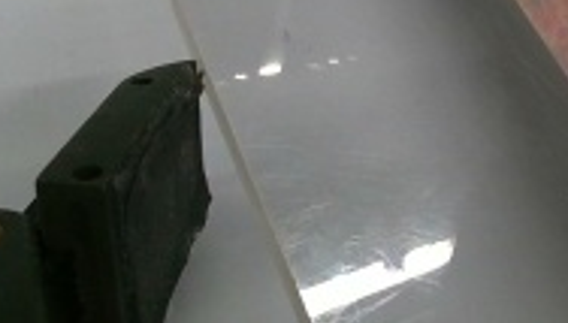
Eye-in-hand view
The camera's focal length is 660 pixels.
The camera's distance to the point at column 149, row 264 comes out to 8.0 centimeters.
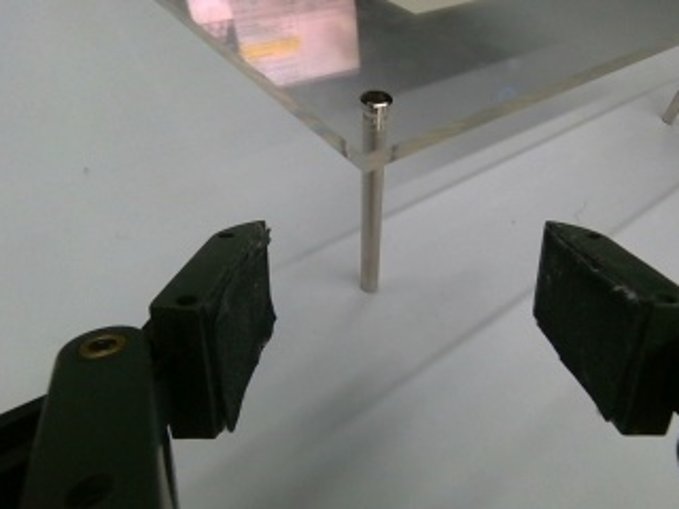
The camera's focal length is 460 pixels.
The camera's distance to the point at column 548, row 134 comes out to 22.1 centimeters.
